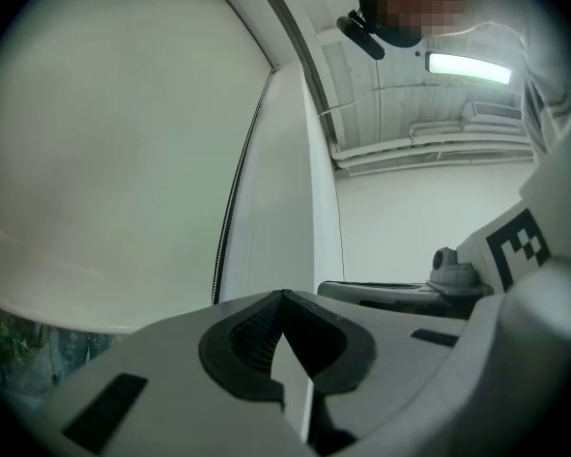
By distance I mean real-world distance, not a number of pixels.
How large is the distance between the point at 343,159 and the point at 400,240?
44.35 inches

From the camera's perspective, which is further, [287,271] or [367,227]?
[367,227]

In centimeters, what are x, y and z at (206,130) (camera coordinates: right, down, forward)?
(-19.1, -23.7, 28.3)

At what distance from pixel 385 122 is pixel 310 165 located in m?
1.891

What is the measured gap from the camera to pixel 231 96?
0.359 meters

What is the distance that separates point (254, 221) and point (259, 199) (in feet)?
0.195

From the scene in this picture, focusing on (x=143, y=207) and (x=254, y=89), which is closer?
(x=143, y=207)

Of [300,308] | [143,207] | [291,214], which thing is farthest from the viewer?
[291,214]

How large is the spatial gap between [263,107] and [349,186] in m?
1.601

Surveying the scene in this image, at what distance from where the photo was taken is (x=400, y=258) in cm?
132.3

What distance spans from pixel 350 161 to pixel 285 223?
67.26 inches

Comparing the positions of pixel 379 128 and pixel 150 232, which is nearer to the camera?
pixel 150 232

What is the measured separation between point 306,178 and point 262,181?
12.5cm

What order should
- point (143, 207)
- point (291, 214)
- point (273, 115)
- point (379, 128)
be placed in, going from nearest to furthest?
point (143, 207)
point (291, 214)
point (273, 115)
point (379, 128)

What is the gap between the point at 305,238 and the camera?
0.269m

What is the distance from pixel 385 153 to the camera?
141.4cm

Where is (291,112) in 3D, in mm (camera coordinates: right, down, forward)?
(25, -409, 430)

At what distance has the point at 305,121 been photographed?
1.250ft

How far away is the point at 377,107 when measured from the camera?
1.173 meters

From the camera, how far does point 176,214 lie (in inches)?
8.77

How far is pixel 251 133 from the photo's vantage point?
1.584ft

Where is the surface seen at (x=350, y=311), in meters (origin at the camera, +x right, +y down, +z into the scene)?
(0.036, 0.046, 0.073)

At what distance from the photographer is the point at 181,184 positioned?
0.231 metres
